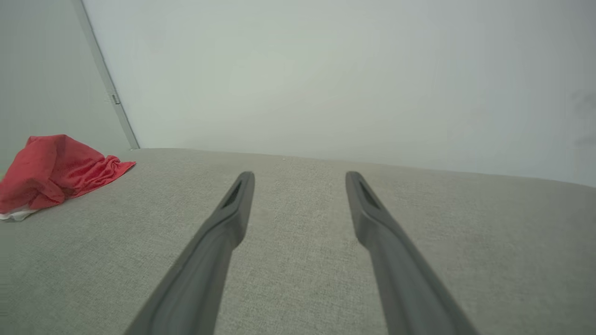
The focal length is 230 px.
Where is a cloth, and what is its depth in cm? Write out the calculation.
Location: (58, 169)
Edges: (60, 135), (69, 197)
Apparent span = √((69 − 60)² + (197 − 135)²) = 63 px
Actual span ≈ 11.3 cm
Depth = focal length × actual span ÷ apparent span = 230 × 11.3 ÷ 63 = 41.3 cm
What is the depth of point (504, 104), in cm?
47.2
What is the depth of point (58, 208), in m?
0.37
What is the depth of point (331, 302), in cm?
20.1
